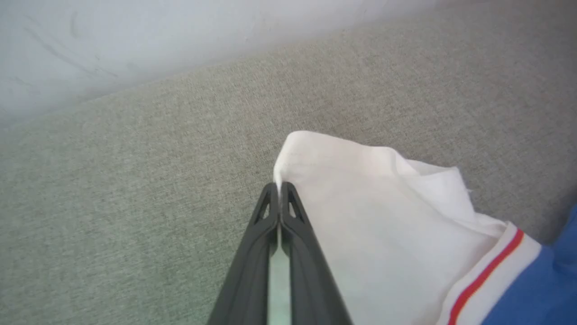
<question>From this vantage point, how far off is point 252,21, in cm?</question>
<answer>It's 27.0 cm away.</answer>
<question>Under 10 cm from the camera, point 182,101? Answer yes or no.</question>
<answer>no</answer>
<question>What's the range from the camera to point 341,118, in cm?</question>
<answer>It's 16.2 cm away.</answer>
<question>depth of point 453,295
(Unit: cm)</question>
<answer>Roughly 10.8 cm.</answer>
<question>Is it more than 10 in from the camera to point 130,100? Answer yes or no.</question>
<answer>no</answer>
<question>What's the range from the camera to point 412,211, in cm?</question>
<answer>Depth: 12.8 cm.</answer>
